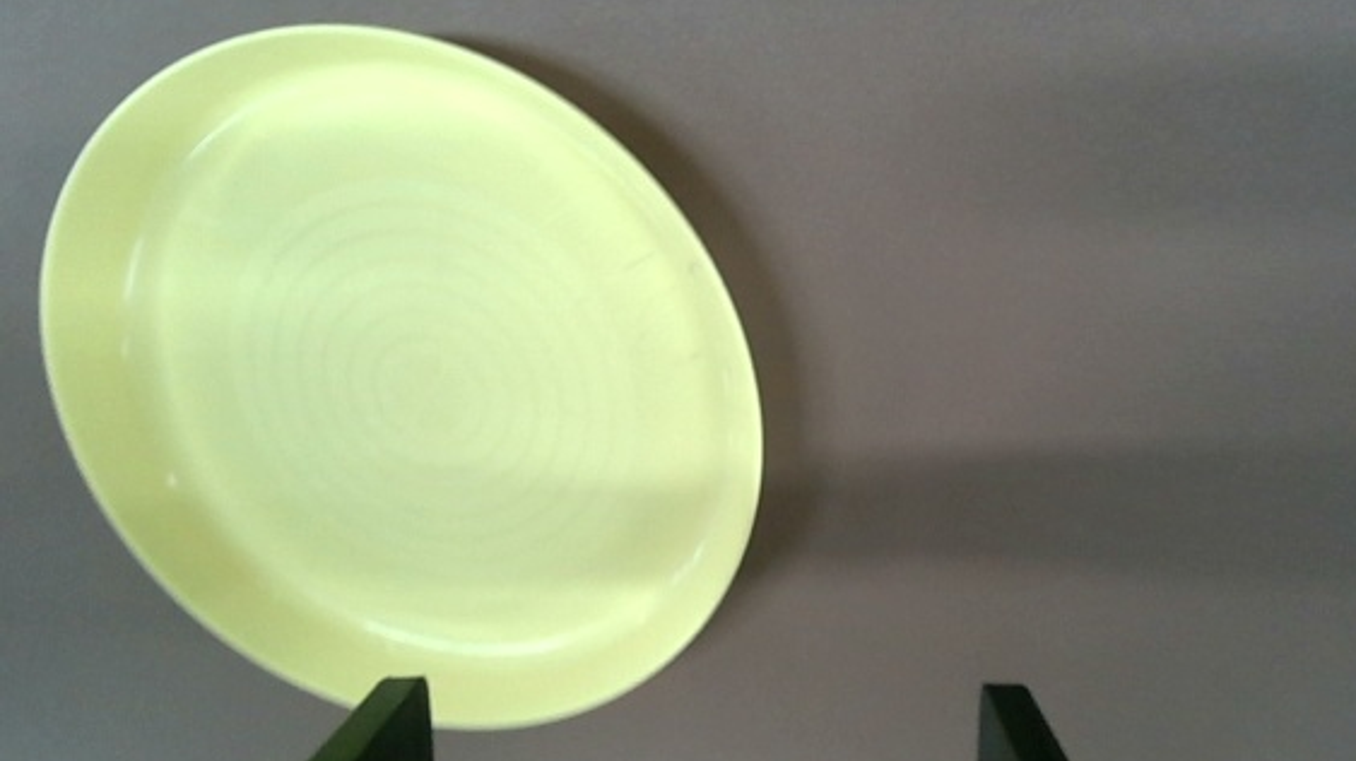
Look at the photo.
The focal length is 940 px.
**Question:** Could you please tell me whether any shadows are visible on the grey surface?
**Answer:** Yes, there are shadows.

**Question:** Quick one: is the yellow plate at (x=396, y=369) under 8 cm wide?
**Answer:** No.

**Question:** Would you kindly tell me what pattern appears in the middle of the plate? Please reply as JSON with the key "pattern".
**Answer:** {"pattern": "concentric rings"}

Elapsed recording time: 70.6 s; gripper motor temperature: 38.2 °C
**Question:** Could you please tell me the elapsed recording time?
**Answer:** The elapsed recording time is 70.6 s.

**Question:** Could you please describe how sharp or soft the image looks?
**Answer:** Slightly soft and grainy.

